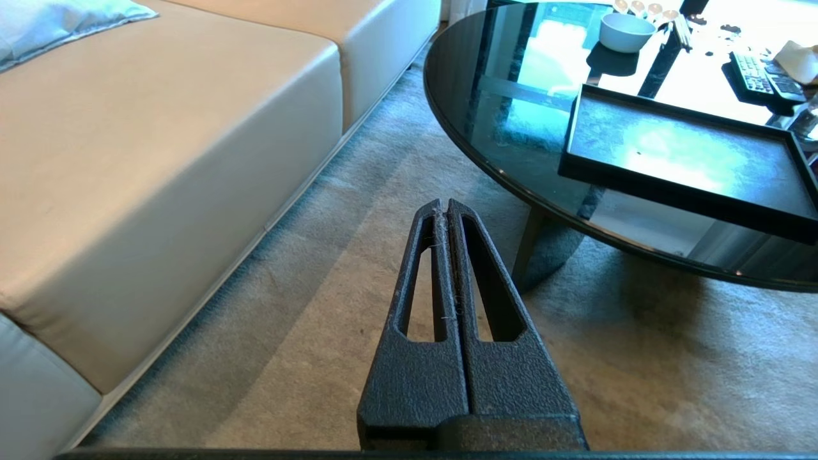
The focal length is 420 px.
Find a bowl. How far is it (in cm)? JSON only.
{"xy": [626, 30], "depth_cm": 96.7}
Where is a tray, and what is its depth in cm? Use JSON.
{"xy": [705, 163], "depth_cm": 64.2}
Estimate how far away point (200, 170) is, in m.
0.644
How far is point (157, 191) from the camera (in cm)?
58.0
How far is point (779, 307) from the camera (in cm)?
101.3
